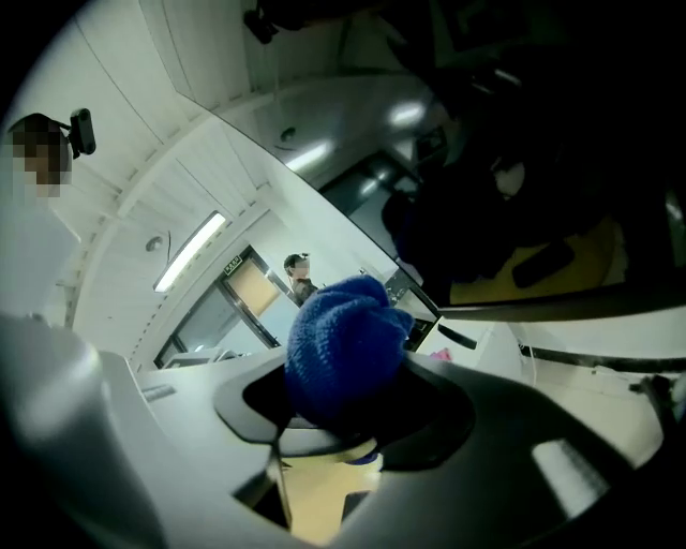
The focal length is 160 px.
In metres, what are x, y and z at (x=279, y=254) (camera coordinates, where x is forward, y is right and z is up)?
(2.404, -1.005, 0.258)

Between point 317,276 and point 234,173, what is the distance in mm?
1796

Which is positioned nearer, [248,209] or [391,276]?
[391,276]

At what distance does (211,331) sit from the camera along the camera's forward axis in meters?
2.351

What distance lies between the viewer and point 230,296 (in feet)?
8.067

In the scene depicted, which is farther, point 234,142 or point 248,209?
point 248,209

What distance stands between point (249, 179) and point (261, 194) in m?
0.340

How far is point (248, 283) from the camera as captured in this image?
2511 mm

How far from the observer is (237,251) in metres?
2.471

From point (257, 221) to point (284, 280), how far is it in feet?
3.526

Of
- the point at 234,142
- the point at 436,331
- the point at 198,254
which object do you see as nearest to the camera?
the point at 436,331

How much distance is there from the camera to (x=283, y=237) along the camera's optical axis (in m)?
2.433

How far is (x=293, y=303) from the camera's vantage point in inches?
101.33

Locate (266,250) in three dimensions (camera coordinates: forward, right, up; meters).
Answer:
(2.386, -1.216, 0.327)

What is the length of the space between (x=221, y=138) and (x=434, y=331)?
95.98 inches

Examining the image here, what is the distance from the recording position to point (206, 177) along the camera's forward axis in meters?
1.337

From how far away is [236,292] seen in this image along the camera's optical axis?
246.9cm
